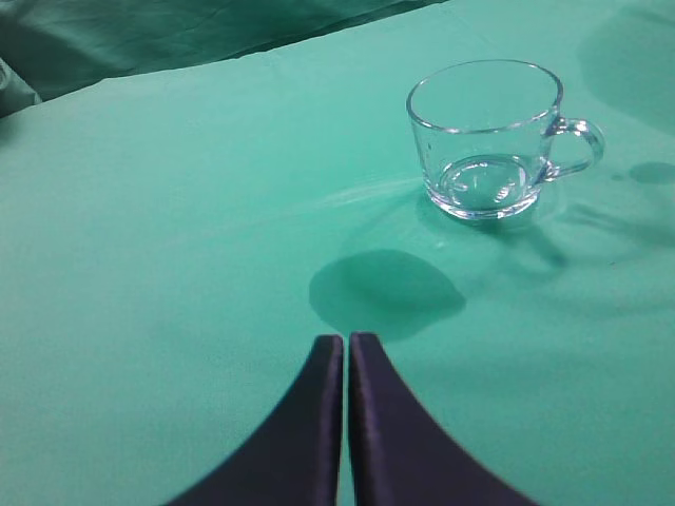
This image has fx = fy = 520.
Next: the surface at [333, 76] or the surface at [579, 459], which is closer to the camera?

The surface at [579, 459]

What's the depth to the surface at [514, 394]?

25 centimetres

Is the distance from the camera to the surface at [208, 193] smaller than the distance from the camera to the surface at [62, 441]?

No

